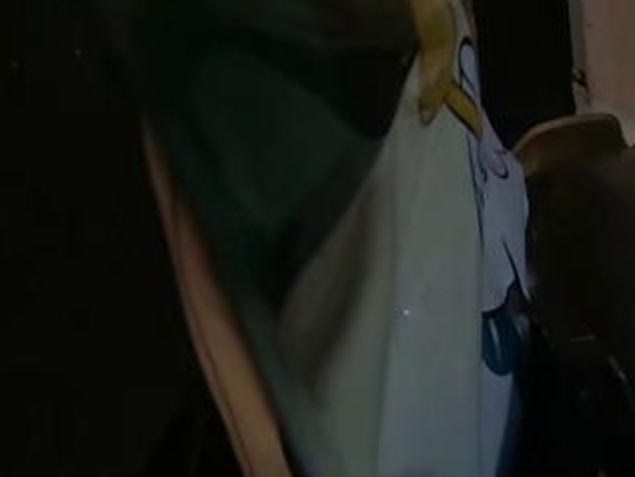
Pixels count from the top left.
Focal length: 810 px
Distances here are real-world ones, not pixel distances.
Operator: Give an estimate of the distance between pixel <17, 71> and pixel <591, 37>.
Robot: About 38.5 cm, straight-line.
Operator: Would pixel <581, 459> be more than 10 cm from the camera in this shot? (Y/N)
Robot: N
Operator: I need to know if pixel <17, 71> is closer than 23 cm to the camera. (Y/N)
Robot: N
Operator: Checking: how far is pixel <591, 37> from my camera right now?
Robot: Roughly 56.3 cm from the viewpoint.
Operator: Quick check: how far is pixel <589, 451> from pixel <581, 459>?
Robot: About 0.1 cm apart.
Operator: Give me the depth of pixel <199, 447>.
Robot: 7.4 cm from the camera.
